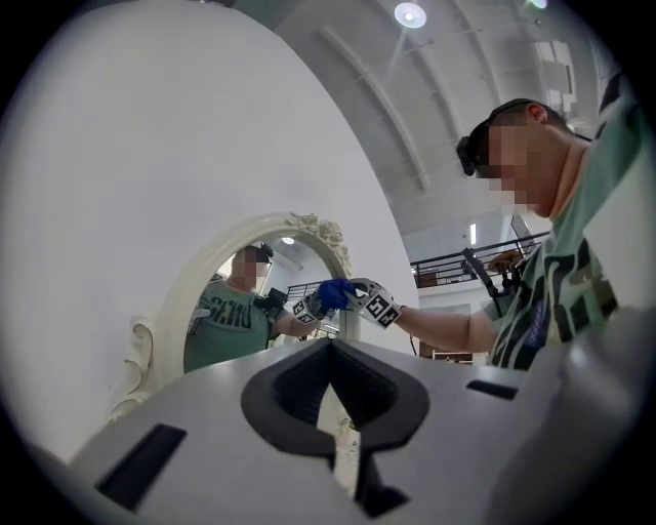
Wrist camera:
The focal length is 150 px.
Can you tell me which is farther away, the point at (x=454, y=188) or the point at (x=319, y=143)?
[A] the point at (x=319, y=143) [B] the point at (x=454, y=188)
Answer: B
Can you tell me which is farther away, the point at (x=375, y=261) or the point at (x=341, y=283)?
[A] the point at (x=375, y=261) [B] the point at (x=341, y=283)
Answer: A
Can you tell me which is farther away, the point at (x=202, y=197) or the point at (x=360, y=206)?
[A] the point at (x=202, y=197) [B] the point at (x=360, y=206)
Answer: B
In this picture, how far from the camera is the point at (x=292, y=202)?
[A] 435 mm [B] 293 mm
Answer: A
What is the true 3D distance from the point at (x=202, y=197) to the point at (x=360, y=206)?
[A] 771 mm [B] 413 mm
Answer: A
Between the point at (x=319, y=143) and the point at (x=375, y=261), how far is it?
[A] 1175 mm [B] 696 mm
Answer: B
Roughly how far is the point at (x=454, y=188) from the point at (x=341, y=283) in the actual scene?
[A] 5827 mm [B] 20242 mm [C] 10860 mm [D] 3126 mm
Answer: A
